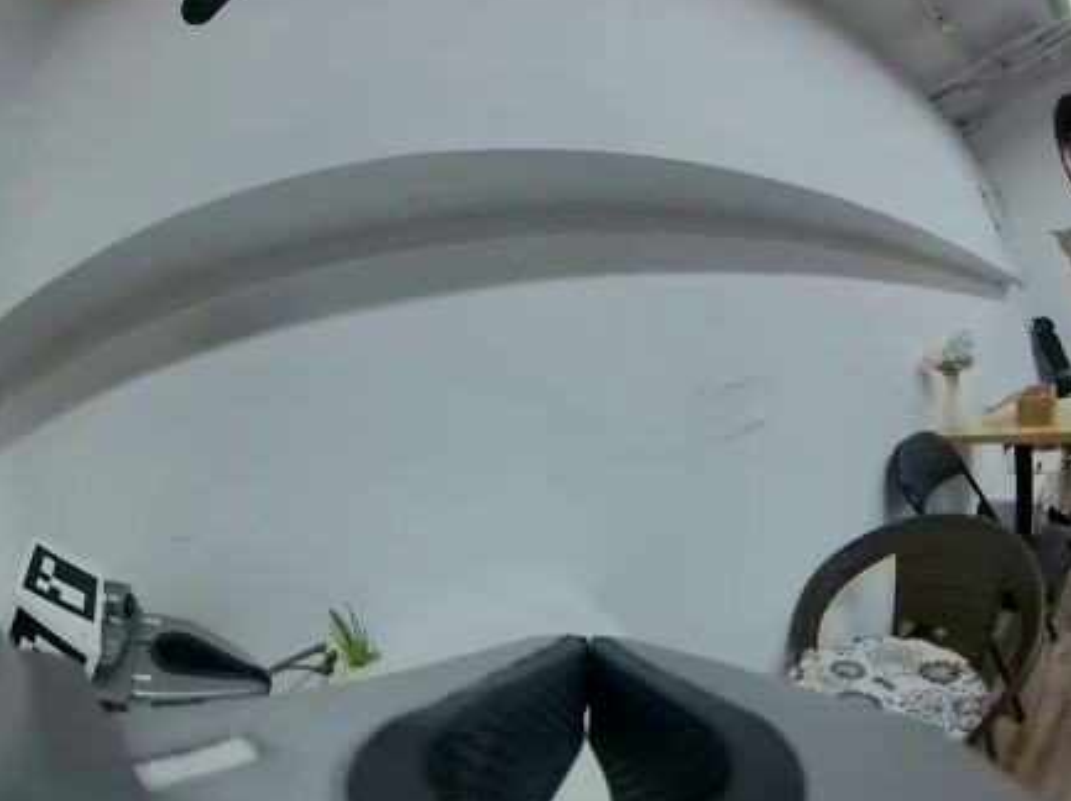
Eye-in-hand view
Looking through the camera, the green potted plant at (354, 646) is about 44.2 cm away.
